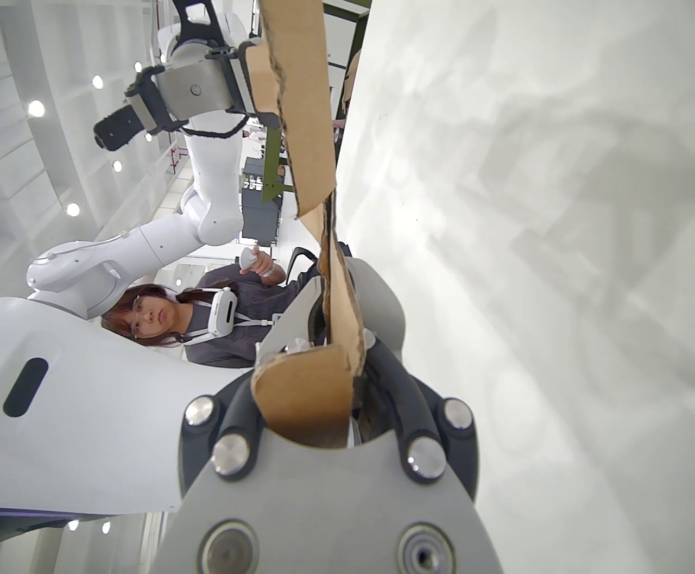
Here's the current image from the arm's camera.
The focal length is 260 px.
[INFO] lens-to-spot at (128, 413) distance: 13 inches.
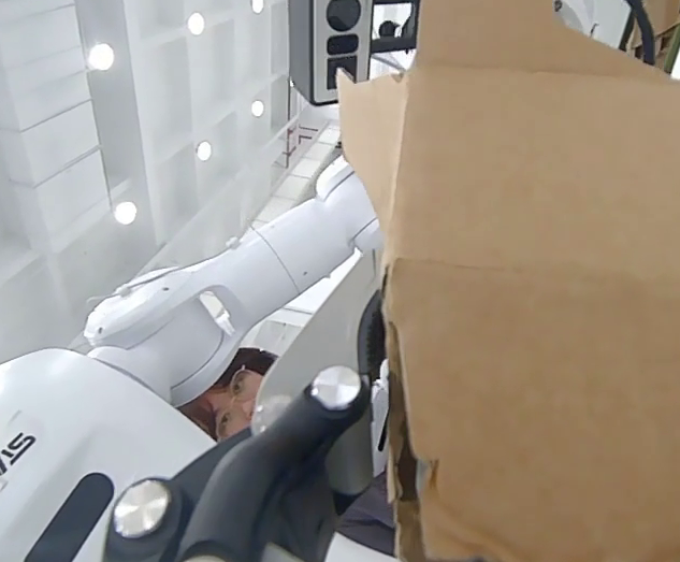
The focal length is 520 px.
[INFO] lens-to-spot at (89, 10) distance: 182 inches.
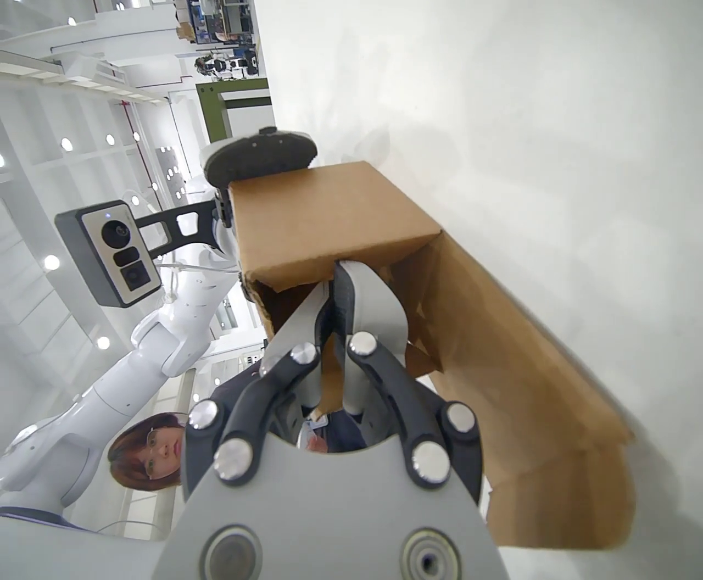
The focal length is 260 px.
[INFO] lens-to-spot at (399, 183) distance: 5 inches.
